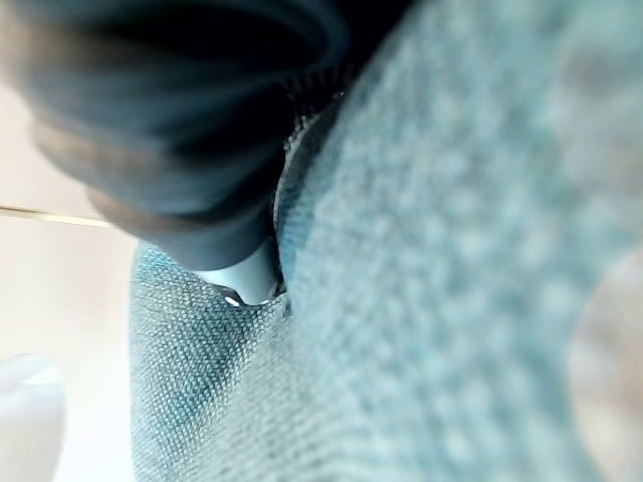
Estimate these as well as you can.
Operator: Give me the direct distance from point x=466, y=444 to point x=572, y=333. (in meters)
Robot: In the real scene, point x=466, y=444 and point x=572, y=333 are separated by 0.024 meters, point to point.
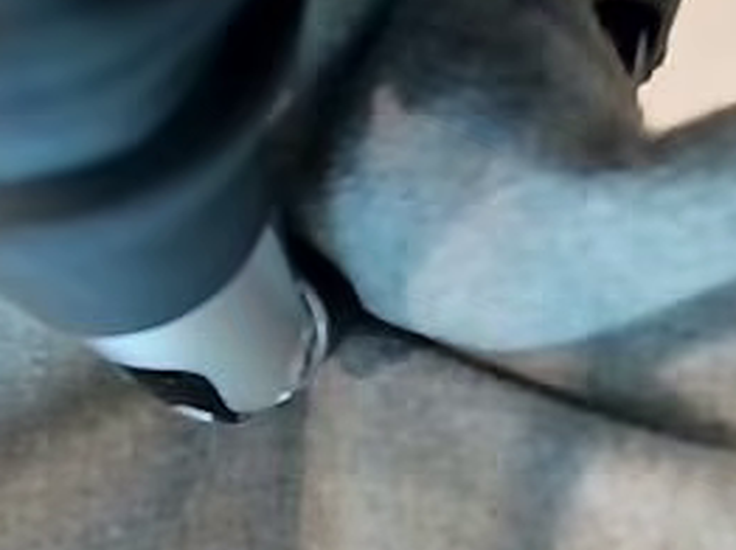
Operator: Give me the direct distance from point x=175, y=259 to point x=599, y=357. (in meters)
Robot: In the real scene, point x=175, y=259 and point x=599, y=357 are separated by 0.046 meters, point to point.
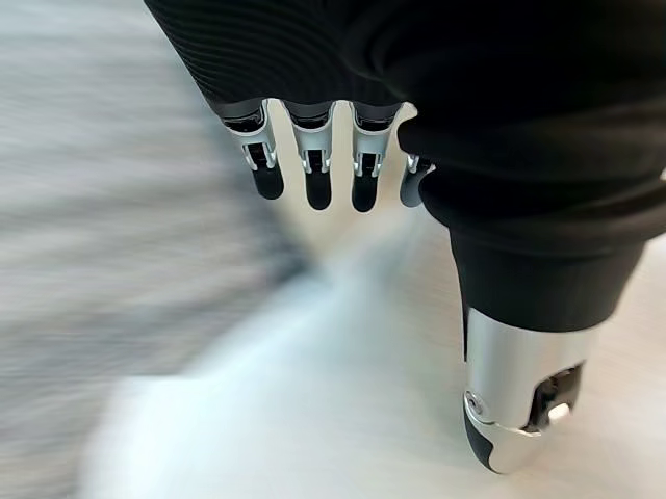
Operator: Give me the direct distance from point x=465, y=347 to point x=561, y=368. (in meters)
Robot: In the real scene, point x=465, y=347 and point x=561, y=368 are separated by 0.022 meters, point to point.
